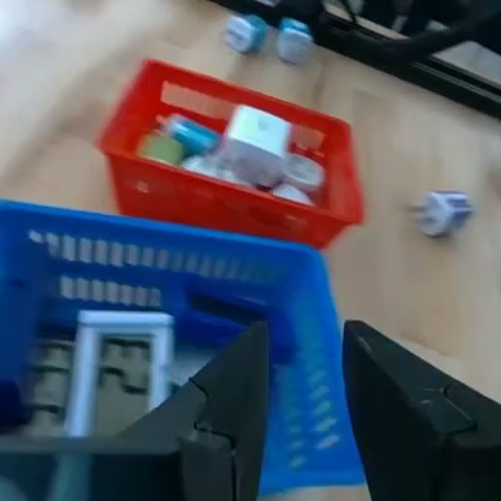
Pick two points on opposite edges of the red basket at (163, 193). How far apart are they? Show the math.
True size ≈ 15.3 cm
Edge pixels: (105, 131), (355, 174)
Size in pixels = sqrt((355 - 105)^2 + (174 - 131)^2) = 254 px
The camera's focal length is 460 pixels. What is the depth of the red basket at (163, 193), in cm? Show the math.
Depth = focal length * true size / size in pixels = 460 * 15.3 / 254 = 27.7 cm
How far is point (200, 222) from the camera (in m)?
0.271
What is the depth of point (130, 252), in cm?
21.3
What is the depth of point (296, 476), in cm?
15.3
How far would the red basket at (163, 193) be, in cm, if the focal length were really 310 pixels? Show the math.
Depth = focal length * true size / size in pixels = 310 * 15.3 / 254 = 18.7 cm
